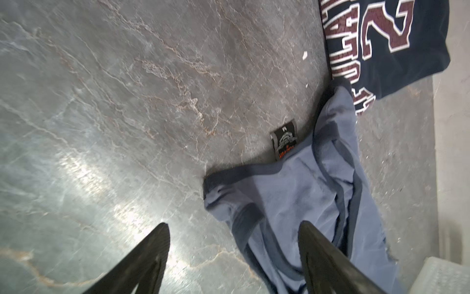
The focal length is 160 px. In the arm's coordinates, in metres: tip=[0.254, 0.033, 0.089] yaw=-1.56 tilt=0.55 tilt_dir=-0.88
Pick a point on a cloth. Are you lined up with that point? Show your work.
Cloth: pixel (314, 187)
Spot straight below the gripper: (198, 186)
Offset right in the picture ≈ 0.170 m
Offset up in the picture ≈ -0.030 m
Picture right, in the arm's axes = (cos(yaw), sin(yaw)) = (cos(-1.56), sin(-1.56)) = (0.011, -1.000)
Picture up, in the arm's axes = (-sin(yaw), cos(yaw)) = (1.000, 0.011)
Move = offset right × picture right + offset up × picture up = 0.170 × (0.011, -1.000) + (-0.030) × (1.000, 0.011) = (-0.028, -0.170) m
New position = tip + move = (0.254, 0.033) + (-0.028, -0.170) = (0.226, -0.137) m
Distance to move = √((-0.028)² + (-0.170)²) = 0.172 m
Lined up (within 0.02 m)? 0.172 ≥ 0.02, so no
